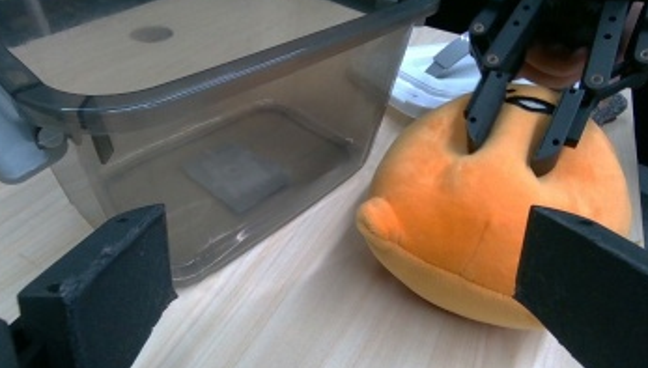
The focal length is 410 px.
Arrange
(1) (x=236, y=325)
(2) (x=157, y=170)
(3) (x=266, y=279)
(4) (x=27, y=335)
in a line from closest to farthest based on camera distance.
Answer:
(4) (x=27, y=335) < (2) (x=157, y=170) < (1) (x=236, y=325) < (3) (x=266, y=279)

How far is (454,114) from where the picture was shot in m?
0.213

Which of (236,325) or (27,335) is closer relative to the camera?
(27,335)

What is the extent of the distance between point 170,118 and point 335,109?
0.118 m

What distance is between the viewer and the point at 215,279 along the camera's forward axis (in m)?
0.230

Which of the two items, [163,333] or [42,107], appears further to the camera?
[163,333]

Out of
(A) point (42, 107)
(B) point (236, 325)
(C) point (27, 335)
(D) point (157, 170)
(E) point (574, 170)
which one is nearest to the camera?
(C) point (27, 335)

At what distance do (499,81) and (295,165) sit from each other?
0.377 ft

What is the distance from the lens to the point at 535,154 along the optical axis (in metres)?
0.186

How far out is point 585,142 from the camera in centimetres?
19.5

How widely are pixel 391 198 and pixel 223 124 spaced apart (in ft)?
0.291

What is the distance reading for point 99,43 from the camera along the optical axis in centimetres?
25.7

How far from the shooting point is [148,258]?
0.082 meters

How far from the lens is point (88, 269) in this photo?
63 millimetres

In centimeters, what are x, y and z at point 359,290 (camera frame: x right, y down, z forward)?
(2.0, 6.2, 23.3)

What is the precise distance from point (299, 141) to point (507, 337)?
15.5 cm

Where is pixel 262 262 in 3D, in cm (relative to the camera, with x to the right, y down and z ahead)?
(-3.7, 4.7, 24.2)

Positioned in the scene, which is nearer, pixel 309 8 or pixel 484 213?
pixel 484 213

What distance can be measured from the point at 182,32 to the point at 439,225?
0.241 meters

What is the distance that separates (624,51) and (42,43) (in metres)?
0.309

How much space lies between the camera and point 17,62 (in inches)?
5.47

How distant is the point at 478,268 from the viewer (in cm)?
18.2

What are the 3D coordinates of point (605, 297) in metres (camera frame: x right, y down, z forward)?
(0.048, 0.020, 0.071)
